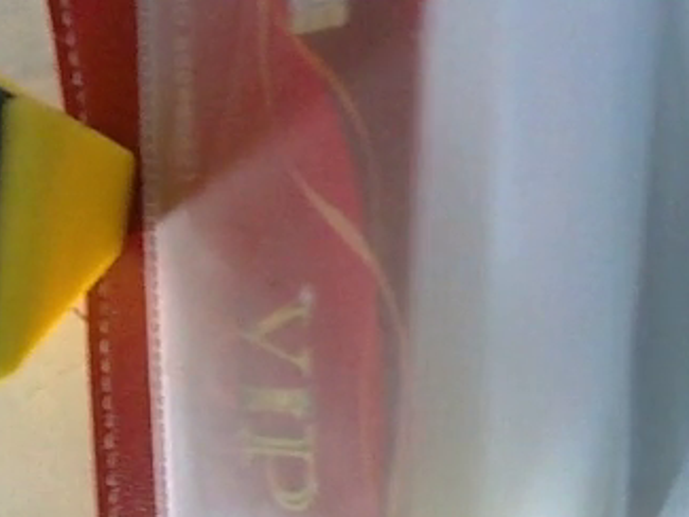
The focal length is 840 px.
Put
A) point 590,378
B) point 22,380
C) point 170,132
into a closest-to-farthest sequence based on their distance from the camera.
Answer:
point 590,378
point 170,132
point 22,380

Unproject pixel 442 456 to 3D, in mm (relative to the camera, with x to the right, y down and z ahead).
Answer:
(12, 24, 101)

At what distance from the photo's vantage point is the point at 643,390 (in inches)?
3.88

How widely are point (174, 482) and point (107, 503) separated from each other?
0.057ft

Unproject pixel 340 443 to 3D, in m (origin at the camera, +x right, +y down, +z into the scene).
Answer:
(-0.001, 0.024, 0.107)

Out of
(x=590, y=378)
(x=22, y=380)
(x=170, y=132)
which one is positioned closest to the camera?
(x=590, y=378)

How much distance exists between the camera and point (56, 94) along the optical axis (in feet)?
0.446

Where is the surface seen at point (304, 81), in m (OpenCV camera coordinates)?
(-0.005, -0.022, 0.110)

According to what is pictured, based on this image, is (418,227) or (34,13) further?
(34,13)

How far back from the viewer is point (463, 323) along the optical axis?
0.100 m

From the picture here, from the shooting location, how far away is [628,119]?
0.321ft

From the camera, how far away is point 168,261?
11.9 centimetres

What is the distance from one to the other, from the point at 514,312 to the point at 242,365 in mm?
38

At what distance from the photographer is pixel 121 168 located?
11.7 cm

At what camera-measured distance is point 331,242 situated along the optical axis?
108 millimetres

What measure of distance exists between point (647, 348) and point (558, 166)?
0.079 ft

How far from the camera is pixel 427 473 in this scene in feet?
0.333

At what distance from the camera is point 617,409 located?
98 millimetres

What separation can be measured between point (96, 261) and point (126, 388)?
22 mm

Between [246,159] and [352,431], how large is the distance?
0.039 m

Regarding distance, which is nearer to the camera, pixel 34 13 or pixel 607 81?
pixel 607 81

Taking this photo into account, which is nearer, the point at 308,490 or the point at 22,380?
the point at 308,490

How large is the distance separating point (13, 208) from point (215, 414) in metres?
0.041
